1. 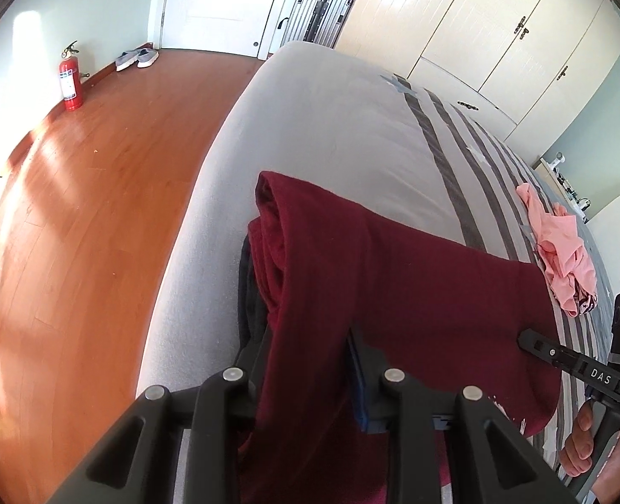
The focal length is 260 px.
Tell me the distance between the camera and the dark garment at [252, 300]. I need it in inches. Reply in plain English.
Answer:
The dark garment at [252, 300] sits about 5.2 inches away.
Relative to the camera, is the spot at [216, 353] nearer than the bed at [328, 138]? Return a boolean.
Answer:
True
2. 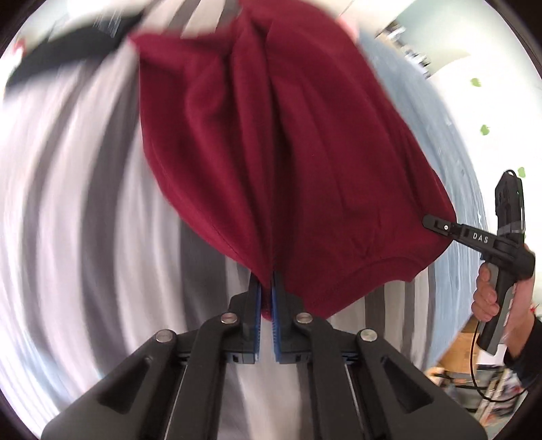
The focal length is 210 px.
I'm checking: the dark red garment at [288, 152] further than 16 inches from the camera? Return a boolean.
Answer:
False
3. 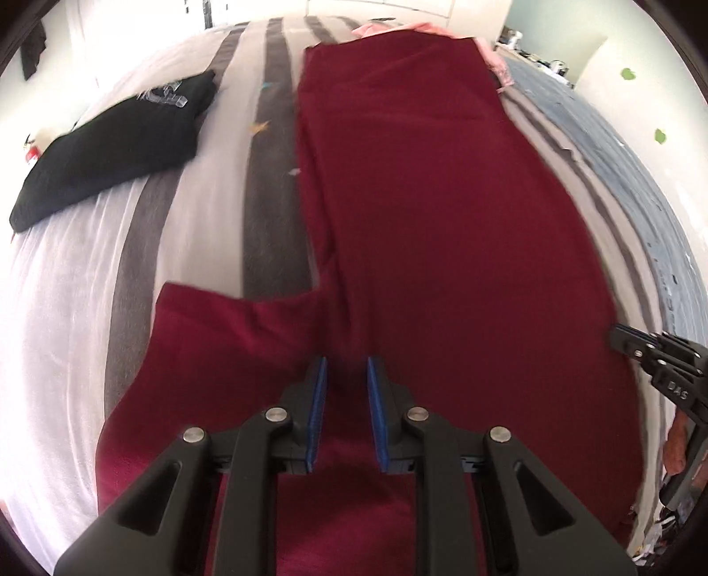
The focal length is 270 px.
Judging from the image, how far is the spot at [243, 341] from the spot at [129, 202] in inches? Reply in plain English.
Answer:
roughly 6.7 inches
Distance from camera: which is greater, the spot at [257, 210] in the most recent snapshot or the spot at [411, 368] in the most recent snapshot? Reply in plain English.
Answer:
It's the spot at [257, 210] in the most recent snapshot.
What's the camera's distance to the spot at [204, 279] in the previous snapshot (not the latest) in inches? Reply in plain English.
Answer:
Maybe 6.6 inches.
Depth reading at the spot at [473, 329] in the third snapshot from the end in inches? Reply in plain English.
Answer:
The spot at [473, 329] in the third snapshot from the end sits about 6.5 inches away.
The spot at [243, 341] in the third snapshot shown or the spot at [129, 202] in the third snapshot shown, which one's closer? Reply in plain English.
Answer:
The spot at [243, 341] in the third snapshot shown is closer.
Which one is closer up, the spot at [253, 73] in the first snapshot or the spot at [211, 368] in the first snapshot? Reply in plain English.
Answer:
The spot at [211, 368] in the first snapshot is in front.
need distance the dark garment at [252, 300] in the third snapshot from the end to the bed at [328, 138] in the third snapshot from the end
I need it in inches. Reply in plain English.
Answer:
Around 7.7 inches.
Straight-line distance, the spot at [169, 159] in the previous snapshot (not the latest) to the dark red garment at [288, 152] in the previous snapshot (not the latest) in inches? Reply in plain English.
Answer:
~3.8 inches
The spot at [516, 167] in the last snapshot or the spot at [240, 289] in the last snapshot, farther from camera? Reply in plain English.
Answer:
My answer is the spot at [516, 167] in the last snapshot.
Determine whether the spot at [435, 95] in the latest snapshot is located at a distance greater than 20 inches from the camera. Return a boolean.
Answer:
False
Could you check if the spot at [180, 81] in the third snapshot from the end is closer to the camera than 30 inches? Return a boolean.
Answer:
False
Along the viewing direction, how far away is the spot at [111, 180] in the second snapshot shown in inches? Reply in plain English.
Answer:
The spot at [111, 180] in the second snapshot shown sits about 6.1 inches away.
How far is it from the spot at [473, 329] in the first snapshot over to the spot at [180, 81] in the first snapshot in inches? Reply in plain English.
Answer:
~60.9 inches
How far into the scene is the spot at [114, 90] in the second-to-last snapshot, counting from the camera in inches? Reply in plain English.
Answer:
The spot at [114, 90] in the second-to-last snapshot sits about 6.6 inches away.
